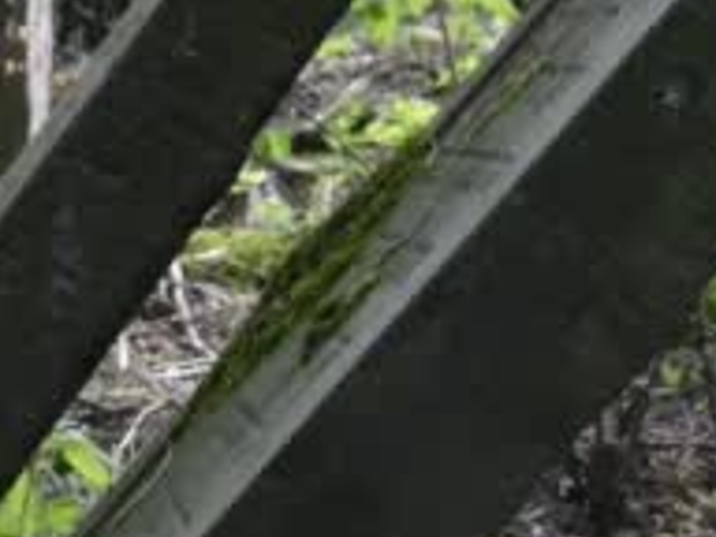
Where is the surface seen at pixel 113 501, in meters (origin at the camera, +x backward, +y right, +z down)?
(-2.99, -0.29, 0.27)

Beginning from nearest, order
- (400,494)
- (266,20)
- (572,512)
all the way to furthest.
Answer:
(400,494)
(266,20)
(572,512)

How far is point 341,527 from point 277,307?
59cm

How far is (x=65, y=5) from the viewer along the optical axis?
8.62m

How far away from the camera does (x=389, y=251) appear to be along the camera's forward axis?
2.47 m

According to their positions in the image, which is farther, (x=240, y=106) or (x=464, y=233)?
(x=240, y=106)

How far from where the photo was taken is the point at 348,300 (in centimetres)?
246

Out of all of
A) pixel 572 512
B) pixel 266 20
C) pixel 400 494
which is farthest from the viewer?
pixel 572 512

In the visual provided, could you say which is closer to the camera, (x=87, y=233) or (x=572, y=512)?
(x=87, y=233)

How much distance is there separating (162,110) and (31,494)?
4.33 feet

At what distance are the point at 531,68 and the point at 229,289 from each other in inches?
116

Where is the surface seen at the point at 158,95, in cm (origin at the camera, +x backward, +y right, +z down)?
(-266, -21, -18)

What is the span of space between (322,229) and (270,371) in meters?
0.34

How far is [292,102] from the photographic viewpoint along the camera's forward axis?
282 inches

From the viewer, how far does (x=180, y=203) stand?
107 inches

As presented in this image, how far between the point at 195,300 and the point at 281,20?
9.31 feet

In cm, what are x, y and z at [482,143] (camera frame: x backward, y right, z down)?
(-249, 12, -12)

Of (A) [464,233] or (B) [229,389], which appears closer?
(A) [464,233]

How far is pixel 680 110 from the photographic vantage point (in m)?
2.17

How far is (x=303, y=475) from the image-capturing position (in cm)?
217

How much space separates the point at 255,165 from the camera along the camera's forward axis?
6477mm

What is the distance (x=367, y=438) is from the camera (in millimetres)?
2174

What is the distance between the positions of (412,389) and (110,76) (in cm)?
68
